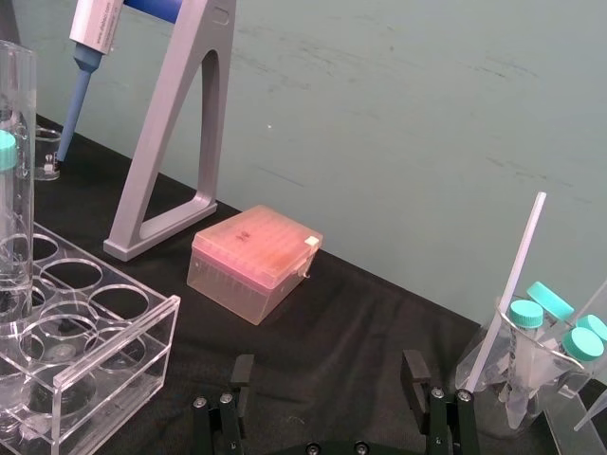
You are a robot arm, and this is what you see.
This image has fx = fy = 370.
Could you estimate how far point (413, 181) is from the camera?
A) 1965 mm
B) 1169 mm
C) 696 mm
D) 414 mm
C
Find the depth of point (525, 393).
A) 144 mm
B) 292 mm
B
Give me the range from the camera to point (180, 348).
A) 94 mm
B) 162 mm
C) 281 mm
C
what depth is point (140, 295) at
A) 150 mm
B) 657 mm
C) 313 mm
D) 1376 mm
C
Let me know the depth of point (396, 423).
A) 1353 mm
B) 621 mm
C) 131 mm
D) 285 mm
D
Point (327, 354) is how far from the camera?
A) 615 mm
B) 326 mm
B
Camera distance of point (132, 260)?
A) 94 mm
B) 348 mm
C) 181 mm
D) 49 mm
B
